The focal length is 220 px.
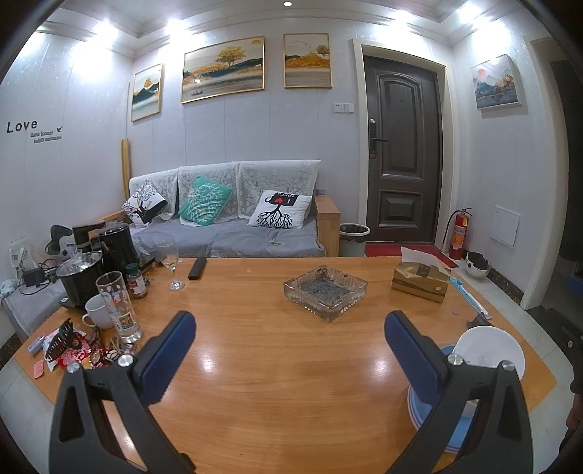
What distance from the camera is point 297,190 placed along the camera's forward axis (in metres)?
1.70

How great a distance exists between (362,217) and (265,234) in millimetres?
966

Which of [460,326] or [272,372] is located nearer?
[272,372]

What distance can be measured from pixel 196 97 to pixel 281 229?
1.48m

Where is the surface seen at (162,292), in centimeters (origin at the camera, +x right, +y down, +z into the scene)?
(-36.8, 13.0, 55.3)

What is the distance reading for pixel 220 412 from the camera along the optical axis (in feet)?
0.81

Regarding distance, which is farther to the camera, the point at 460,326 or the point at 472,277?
the point at 472,277

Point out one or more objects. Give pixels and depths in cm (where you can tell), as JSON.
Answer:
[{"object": "wine glass", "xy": [171, 263]}, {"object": "square glass ashtray", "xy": [325, 288]}, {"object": "black kettle", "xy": [117, 246], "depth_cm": 52.3}, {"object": "gold tissue box", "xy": [421, 279], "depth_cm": 49.0}, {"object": "small jar", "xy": [136, 281], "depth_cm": 49.8}, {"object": "black remote", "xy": [198, 267], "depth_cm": 68.2}]

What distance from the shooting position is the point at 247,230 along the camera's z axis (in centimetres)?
144.4

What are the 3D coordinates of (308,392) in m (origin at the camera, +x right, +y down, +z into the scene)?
(0.026, 0.222, 0.289)

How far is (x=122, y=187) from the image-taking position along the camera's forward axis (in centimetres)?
179.5

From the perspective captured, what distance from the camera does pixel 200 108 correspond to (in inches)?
63.44

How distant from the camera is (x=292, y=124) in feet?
5.42

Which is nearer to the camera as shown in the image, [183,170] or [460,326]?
[460,326]

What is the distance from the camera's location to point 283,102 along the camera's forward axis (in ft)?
5.21

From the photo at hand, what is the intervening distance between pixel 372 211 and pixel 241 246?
55.86 inches

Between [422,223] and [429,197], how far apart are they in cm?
28.9

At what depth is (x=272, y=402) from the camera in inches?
10.65
